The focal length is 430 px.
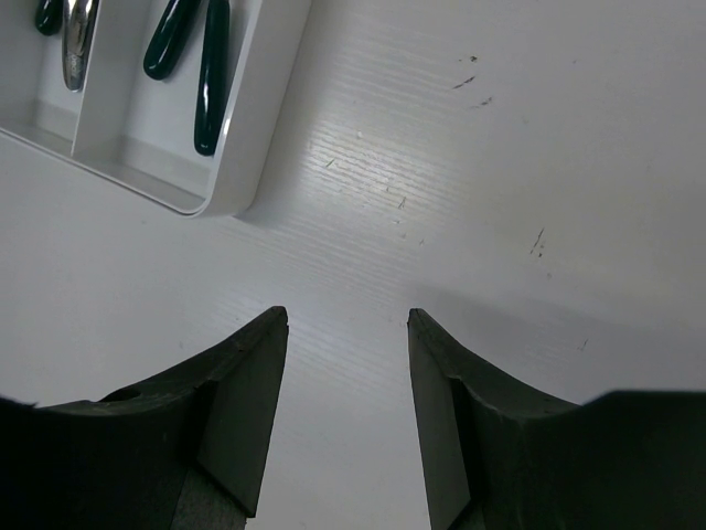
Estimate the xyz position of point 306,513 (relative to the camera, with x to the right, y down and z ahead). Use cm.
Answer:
(-3.6, 16.1, 27.5)

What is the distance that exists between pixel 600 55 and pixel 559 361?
0.472 ft

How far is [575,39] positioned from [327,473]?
0.886ft

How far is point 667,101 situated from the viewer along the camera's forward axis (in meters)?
0.186

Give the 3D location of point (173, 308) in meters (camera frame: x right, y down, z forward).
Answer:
(-0.127, 0.031, 0.290)

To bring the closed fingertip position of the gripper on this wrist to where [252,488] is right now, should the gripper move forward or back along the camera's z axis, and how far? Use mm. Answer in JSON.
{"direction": "back", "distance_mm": 43}

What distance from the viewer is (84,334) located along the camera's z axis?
0.320 meters

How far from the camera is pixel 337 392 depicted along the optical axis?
10.11 inches

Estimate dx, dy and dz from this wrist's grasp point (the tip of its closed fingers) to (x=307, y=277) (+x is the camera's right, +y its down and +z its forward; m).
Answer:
(-0.027, -0.010, 0.105)

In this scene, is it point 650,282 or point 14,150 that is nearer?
point 650,282

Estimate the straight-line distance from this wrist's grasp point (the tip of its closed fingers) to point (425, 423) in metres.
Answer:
0.051

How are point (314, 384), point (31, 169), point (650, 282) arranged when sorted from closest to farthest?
point (650, 282)
point (314, 384)
point (31, 169)

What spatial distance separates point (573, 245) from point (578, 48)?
9.0 centimetres

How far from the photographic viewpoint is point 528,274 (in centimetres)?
21.4

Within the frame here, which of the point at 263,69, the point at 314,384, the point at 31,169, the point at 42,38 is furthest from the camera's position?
the point at 31,169

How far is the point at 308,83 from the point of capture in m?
0.239

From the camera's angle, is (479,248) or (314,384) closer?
(479,248)

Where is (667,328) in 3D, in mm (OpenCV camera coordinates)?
(140, 31, 197)

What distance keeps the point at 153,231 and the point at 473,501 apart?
276mm

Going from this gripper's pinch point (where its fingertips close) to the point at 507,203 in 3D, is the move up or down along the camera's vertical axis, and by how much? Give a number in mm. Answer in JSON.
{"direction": "up", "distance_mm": 48}

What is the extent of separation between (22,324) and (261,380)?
0.336m

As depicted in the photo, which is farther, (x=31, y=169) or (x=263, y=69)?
(x=31, y=169)

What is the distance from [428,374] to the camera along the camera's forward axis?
10.1 centimetres

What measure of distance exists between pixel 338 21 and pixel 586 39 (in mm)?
123

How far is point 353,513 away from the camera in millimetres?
264

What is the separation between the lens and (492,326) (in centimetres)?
22.3

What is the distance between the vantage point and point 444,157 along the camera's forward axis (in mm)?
220
